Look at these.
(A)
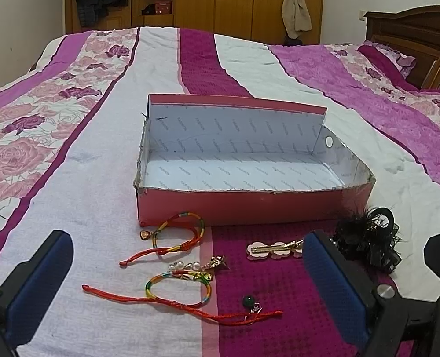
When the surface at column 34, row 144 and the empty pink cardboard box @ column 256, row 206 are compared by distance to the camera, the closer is the empty pink cardboard box @ column 256, row 206.
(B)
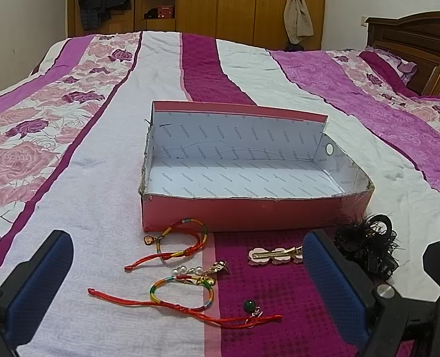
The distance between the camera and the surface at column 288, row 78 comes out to 107.5 cm.
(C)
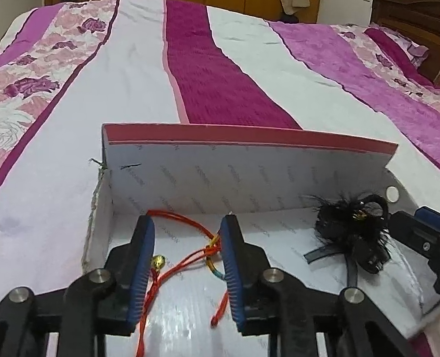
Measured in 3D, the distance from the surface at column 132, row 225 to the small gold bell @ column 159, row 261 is 4.5 cm.
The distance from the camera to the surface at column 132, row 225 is 21.0 cm.
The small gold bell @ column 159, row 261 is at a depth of 18.3 cm.
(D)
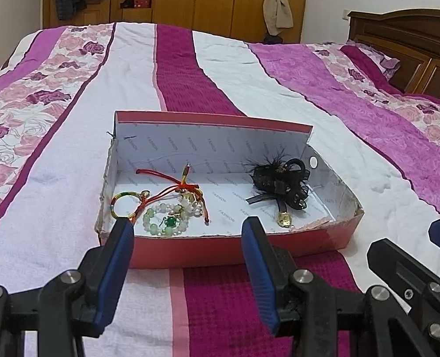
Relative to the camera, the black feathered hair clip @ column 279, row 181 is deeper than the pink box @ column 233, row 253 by 9.1 cm.
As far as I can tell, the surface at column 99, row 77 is 68.9 cm from the camera.
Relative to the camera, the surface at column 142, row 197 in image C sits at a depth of 21.1 cm.
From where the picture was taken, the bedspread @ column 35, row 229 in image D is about 22.5 cm away.
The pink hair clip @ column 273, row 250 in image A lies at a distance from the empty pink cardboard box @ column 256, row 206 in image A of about 4.5 cm.
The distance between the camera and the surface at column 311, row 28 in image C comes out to 109.8 cm.
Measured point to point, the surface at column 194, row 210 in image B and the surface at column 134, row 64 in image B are 93.7 cm apart.
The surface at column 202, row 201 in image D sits 31.2 cm from the camera.
